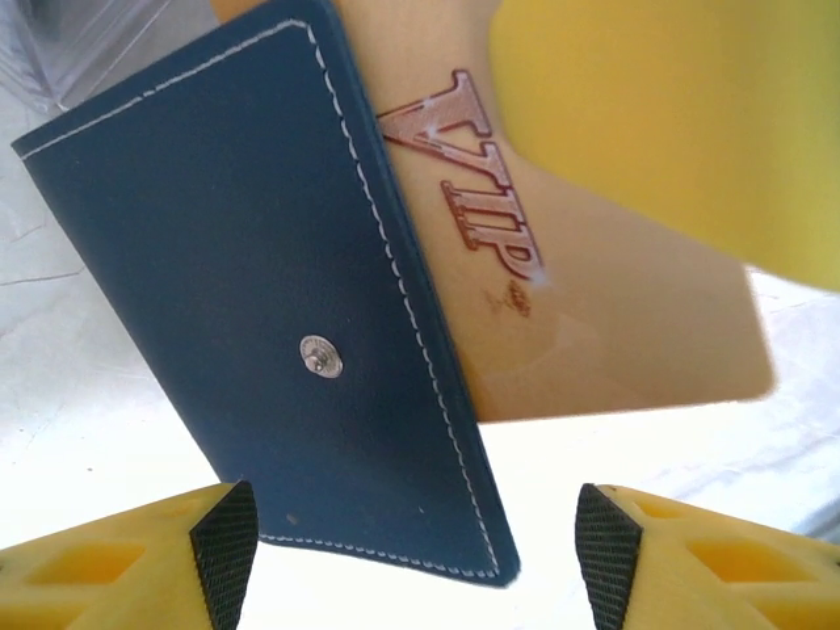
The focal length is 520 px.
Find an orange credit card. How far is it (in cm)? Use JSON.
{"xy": [584, 309], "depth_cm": 6.6}
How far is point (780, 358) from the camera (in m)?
0.183
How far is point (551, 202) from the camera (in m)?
0.062
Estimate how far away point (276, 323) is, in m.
0.088
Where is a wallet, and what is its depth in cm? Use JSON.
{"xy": [223, 189], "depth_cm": 8.0}
